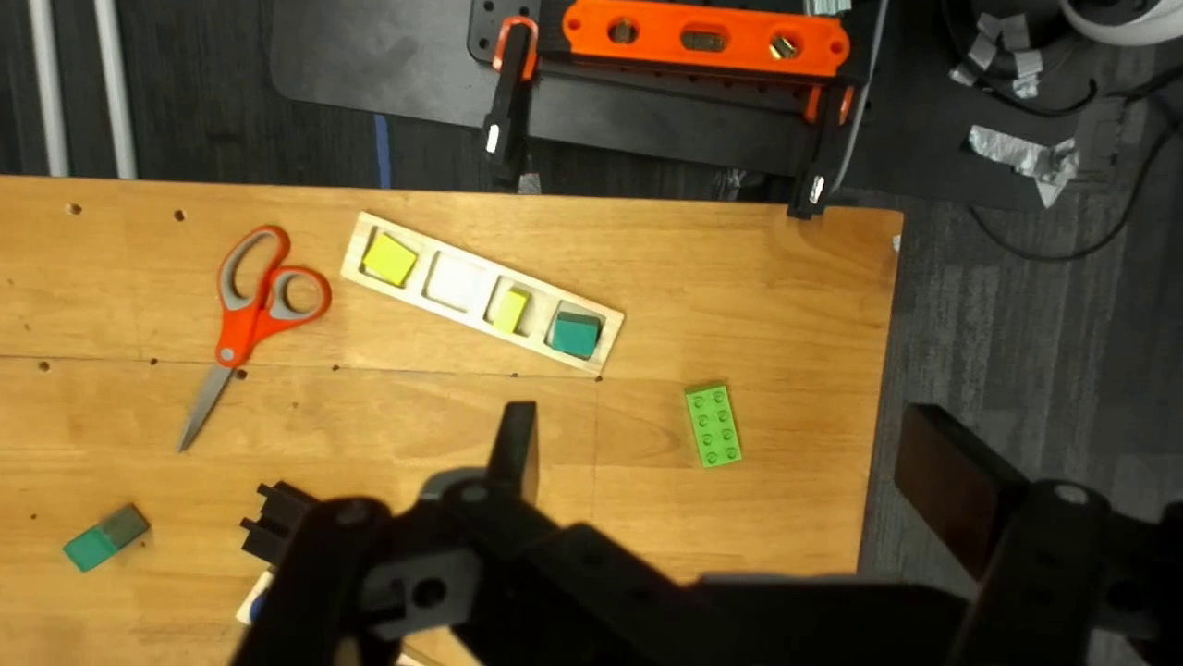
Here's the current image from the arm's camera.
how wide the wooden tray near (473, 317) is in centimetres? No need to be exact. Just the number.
5

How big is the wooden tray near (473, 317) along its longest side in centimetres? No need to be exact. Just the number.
22

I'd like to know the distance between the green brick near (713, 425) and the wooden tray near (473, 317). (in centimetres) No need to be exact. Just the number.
21

